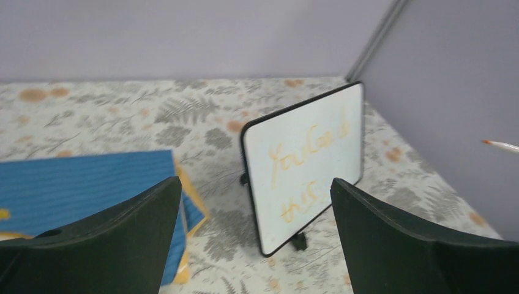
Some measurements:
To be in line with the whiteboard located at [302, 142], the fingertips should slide 6.3 cm right.
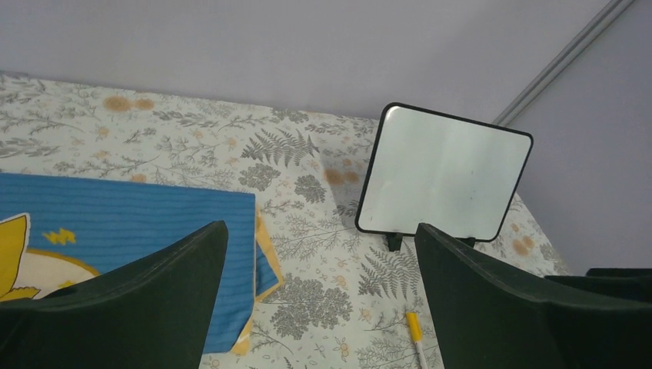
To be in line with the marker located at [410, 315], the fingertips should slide 12.7 cm right.
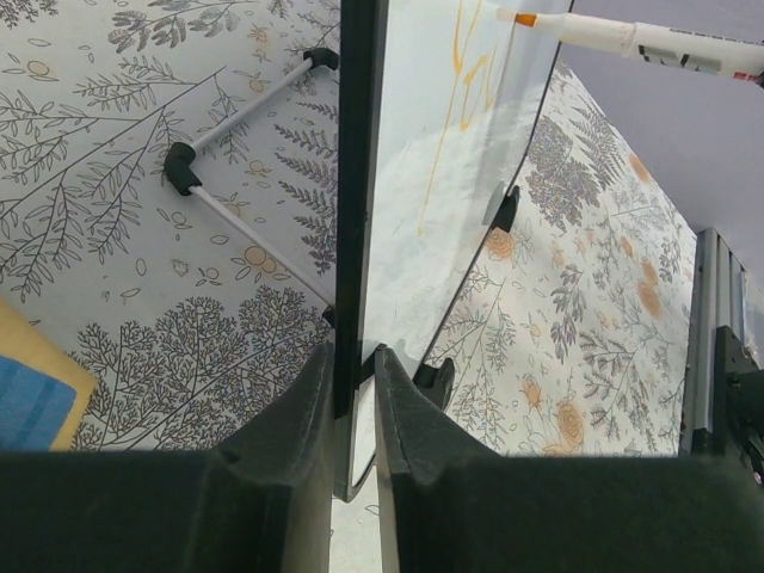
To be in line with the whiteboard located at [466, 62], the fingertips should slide 2.7 cm right.
